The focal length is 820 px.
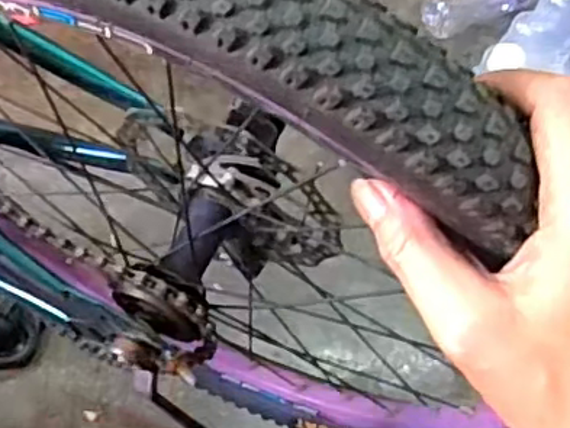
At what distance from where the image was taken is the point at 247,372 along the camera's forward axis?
2.104 ft

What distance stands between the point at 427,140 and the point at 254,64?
0.197ft

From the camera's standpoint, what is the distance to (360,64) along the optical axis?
25.5 centimetres

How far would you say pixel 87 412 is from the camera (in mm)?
835

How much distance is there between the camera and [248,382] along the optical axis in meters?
0.643

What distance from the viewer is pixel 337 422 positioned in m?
0.605

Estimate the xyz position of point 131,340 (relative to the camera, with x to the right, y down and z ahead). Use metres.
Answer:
(-0.085, 0.069, 0.446)

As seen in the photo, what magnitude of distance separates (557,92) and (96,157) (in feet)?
1.201

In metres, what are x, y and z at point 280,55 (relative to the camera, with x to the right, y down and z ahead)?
(-0.002, -0.050, 0.255)

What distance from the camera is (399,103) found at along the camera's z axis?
258 millimetres

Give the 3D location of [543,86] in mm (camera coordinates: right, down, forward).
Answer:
(85, -43, 273)

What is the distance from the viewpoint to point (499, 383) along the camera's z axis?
0.882 ft

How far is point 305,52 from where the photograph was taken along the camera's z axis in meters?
0.254

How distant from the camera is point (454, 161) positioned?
0.866 ft
